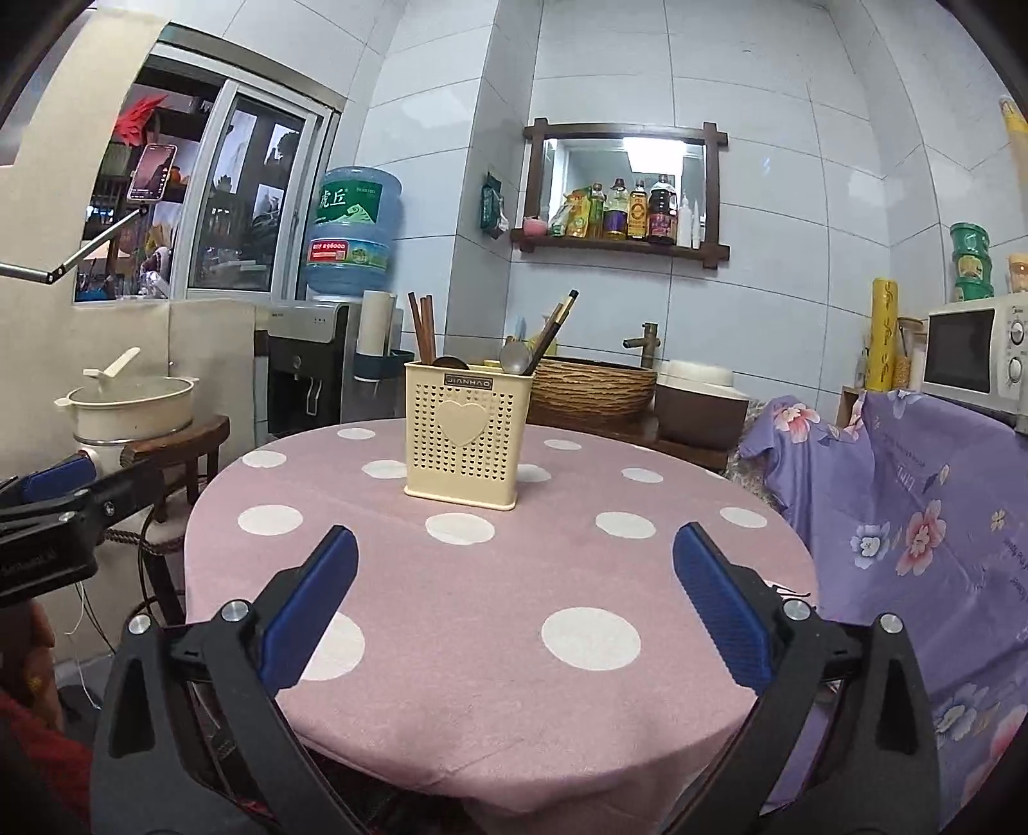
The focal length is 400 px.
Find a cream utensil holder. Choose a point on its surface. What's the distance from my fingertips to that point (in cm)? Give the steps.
Where the fingertips would meet: pixel (518, 524), depth ~ 12.9 cm
Cream utensil holder: pixel (466, 419), depth ~ 42.7 cm
Forward = object depth - fingertip depth = 42.7 - 12.9 = 29.8 cm
Right of the fingertips ~ -5.5 cm
Down from the fingertips ~ -3.2 cm
Total distance = sqrt(forward**2 + right**2 + down**2) = sqrt(29.8**2 + (-5.5)**2 + (-3.2)**2) = 30.5 cm
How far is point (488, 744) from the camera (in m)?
0.148
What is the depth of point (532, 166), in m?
1.304
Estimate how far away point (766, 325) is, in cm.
111.9
